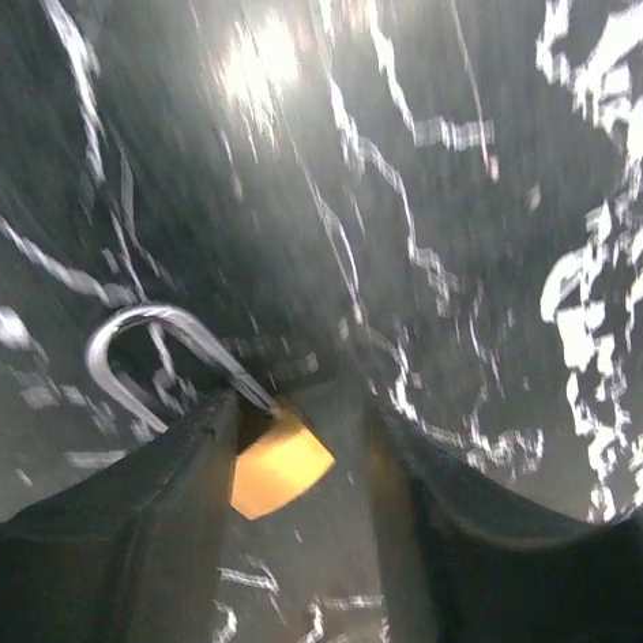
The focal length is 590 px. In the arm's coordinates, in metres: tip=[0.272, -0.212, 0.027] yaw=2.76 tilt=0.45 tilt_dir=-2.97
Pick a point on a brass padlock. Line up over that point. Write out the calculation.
Brass padlock: pixel (285, 459)
Spot straight below the gripper: (284, 382)
Error right in the picture ≈ -0.005 m
Error up in the picture ≈ -0.014 m
Picture right, in the arm's axes = (cos(yaw), sin(yaw)) = (cos(2.76), sin(2.76)) = (-0.928, 0.372)
Picture up, in the arm's axes = (-sin(yaw), cos(yaw)) = (-0.372, -0.928)
Move = error right × picture right + error up × picture up = -0.005 × (-0.928, 0.372) + (-0.014) × (-0.372, -0.928) = (0.010, 0.011) m
Target = tip + move = (0.272, -0.212) + (0.010, 0.011) = (0.282, -0.201) m
Distance to move = √(0.010² + 0.011²) = 0.015 m
Lined up before moving (within 0.02 m)? 0.015 < 0.02, so yes
